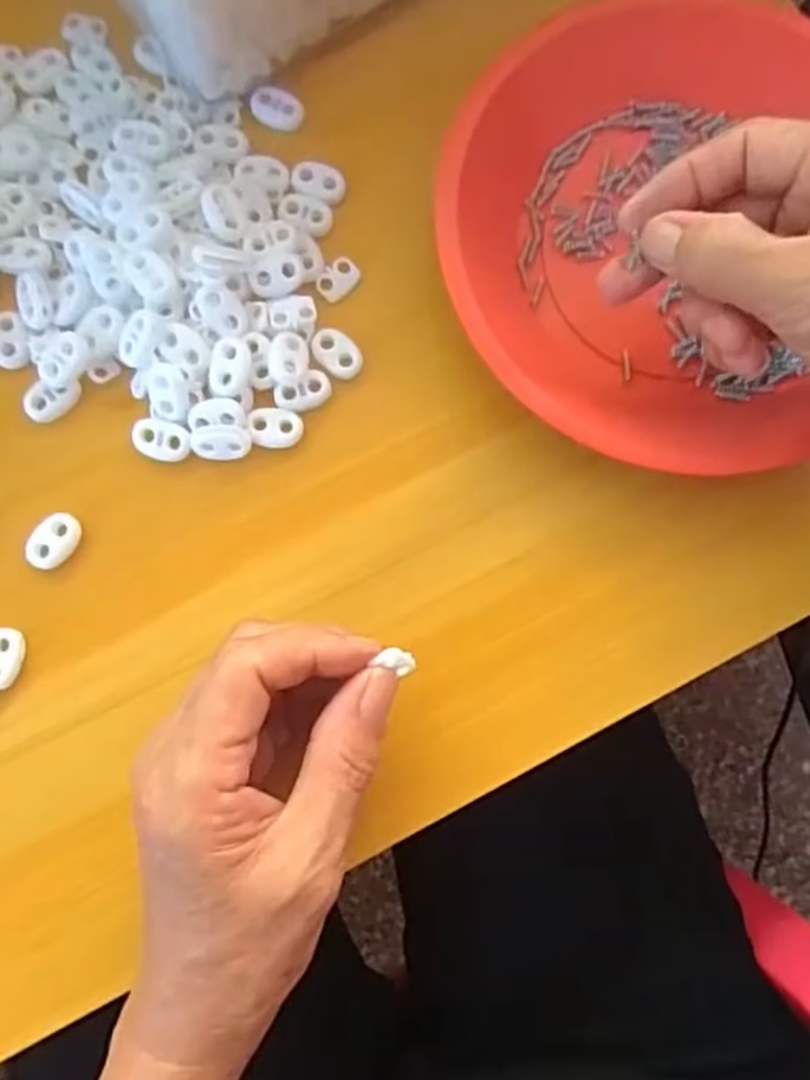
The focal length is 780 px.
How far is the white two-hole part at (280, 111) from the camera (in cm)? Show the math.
Edge pixels: (249, 108), (304, 108)
Physical span ≈ 2.2 cm
Span in pixels = 304 - 249 = 55 px
Depth = focal length * physical span / span in pixels = 780 * 2.2 / 55 = 31.2 cm
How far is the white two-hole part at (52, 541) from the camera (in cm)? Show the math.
Edge pixels: (74, 516), (31, 567)
Physical span ≈ 2.5 cm
Span in pixels = sqrt((74 - 31)^2 + (567 - 516)^2) = 67 px
Depth = focal length * physical span / span in pixels = 780 * 2.5 / 67 = 29.1 cm
